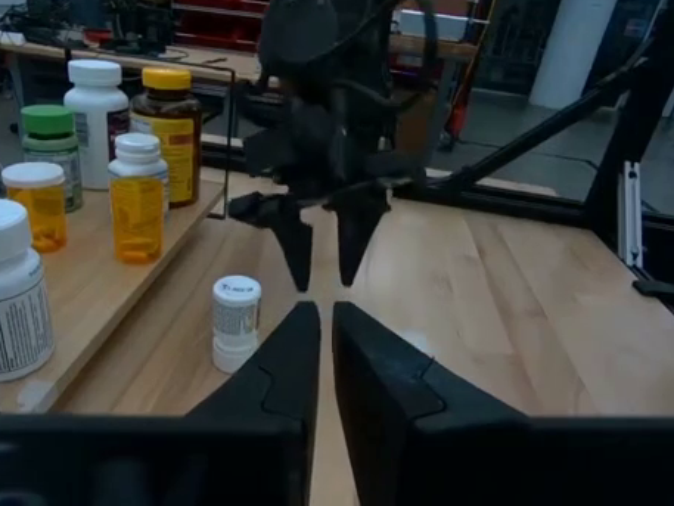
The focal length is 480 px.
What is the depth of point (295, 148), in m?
0.355
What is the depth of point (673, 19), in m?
0.573
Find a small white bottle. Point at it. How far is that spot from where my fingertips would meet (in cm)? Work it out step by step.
Where the fingertips would meet: pixel (332, 328), depth ≈ 11.0 cm
Small white bottle: pixel (236, 317), depth ≈ 34.0 cm
Ahead = object depth − fingertip depth = 34.0 − 11.0 = 23.0 cm
Right of the fingertips ≈ -4.6 cm
Down from the fingertips ≈ 3.3 cm
Total distance = √(ahead² + right² + down²) = √(23.0² + (-4.6)² + 3.3²) = 23.7 cm
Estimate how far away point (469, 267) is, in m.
0.558
